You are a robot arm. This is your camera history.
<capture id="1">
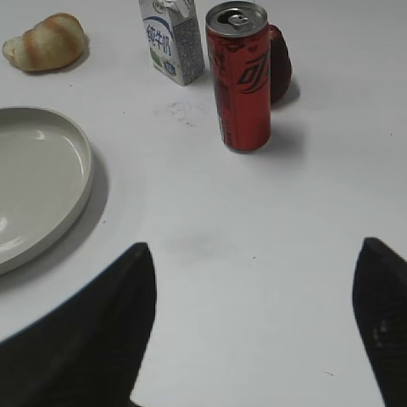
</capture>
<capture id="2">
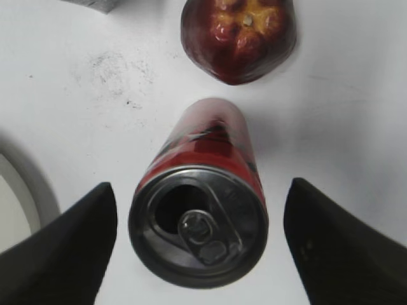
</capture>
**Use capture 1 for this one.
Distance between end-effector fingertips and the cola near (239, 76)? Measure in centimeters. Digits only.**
27.2

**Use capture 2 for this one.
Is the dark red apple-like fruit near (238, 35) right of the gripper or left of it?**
right

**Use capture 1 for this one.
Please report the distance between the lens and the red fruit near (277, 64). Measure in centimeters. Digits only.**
45.0

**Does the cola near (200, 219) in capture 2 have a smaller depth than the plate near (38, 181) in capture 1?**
yes

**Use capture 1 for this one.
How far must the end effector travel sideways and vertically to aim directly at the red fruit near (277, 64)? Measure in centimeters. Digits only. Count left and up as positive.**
(-3.0, 0.9)

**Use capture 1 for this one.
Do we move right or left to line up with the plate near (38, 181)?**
left

